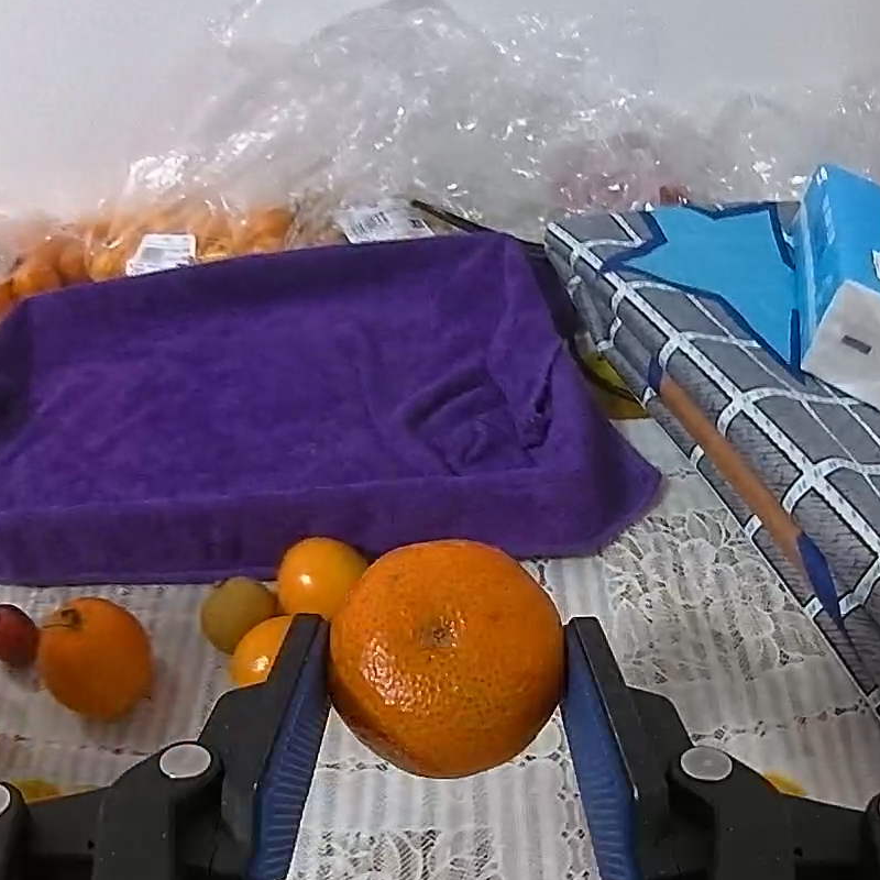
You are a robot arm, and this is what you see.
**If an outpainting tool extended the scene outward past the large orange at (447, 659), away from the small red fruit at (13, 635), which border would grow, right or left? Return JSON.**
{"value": "right"}

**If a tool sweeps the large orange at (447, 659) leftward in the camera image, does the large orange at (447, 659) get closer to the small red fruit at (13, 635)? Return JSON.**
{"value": "yes"}

